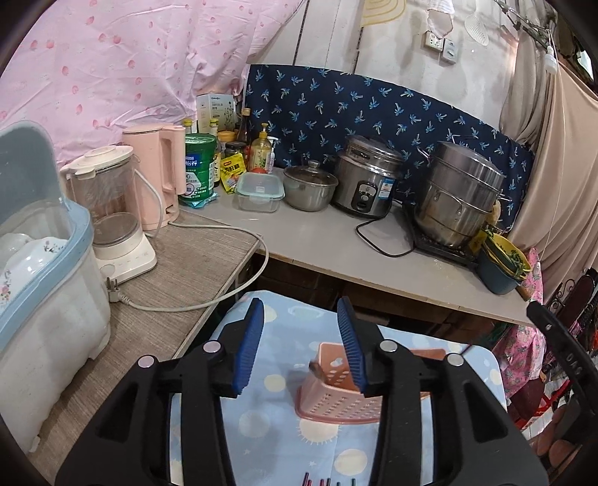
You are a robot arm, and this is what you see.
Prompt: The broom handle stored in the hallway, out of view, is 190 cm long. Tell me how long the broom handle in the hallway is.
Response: The broom handle in the hallway is 190 cm long.

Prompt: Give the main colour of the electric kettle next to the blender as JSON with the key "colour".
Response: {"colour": "pink"}

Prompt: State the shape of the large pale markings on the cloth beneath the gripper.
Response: Round dots

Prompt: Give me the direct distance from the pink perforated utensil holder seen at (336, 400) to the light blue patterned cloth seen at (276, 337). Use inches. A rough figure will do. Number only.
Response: 8

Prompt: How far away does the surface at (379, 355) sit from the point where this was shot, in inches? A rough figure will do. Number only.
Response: 3

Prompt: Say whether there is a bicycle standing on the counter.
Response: No, there isn't.

